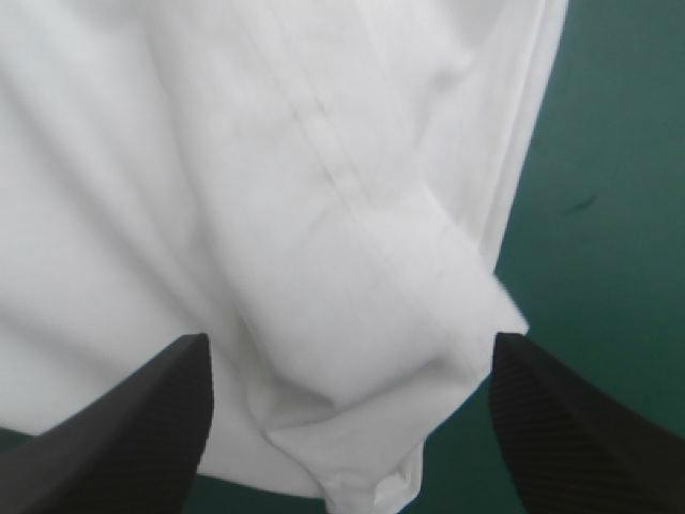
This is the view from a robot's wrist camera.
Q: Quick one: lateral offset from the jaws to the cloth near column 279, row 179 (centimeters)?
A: Left by 1.5 cm
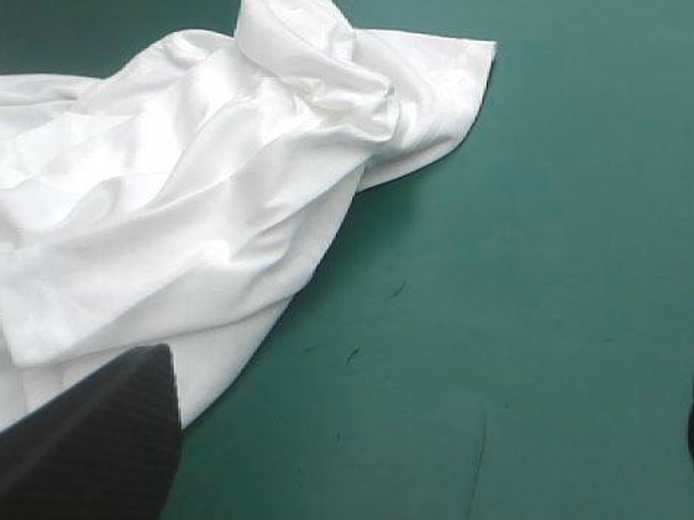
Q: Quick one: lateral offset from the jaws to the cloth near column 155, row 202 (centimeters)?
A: Left by 11.0 cm
